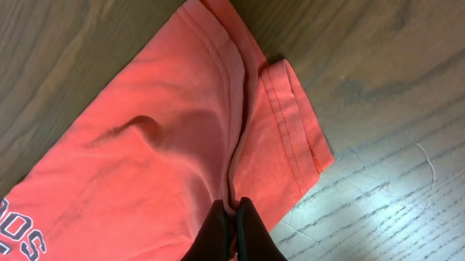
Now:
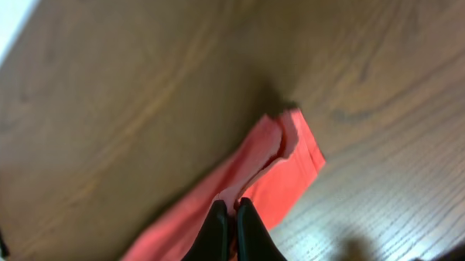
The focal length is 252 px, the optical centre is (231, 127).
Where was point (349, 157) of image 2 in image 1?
[366, 157]
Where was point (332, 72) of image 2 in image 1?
[346, 9]
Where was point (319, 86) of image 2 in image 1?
[321, 38]
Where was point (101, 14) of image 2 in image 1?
out of view
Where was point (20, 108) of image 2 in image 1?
out of view
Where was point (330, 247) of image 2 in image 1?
out of view
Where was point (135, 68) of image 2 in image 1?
[15, 10]
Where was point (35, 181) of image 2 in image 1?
out of view
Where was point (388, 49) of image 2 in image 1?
out of view
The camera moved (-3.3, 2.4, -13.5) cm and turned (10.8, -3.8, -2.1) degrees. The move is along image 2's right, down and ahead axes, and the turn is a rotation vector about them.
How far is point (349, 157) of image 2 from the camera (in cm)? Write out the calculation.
In image 1: (366, 157)
Lens distortion: small
Corrected for the turn = (366, 157) rotated by (-10.8, 3.8, 2.1) degrees = (393, 215)
Shift in y = 215 − 157 = 58 px
Pixels from centre = 215 − 127 = 88 px
Depth = (focal length × move down − pixels from centre × move ahead) ÷ shift = (252 × 2.4 − 88 × (-13.5)) ÷ 58 = (604.8 − (-1188)) ÷ 58 = 1792.8 ÷ 58 = 30.9 cm
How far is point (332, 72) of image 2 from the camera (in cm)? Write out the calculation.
In image 1: (346, 9)
Lens distortion: small
Corrected for the turn = (346, 9) rotated by (-10.8, 3.8, 2.1) degrees = (362, 64)
Shift in x = 362 − 332 = 30 px
Pixels from centre = 362 − 231 = 131 px
Depth = (focal length × move right − pixels from centre × move ahead) ÷ shift = (252 × (-3.3) − 131 × (-13.5)) ÷ 30 = (-831.6 − (-1768.5)) ÷ 30 = 936.9 ÷ 30 = 31.2 cm
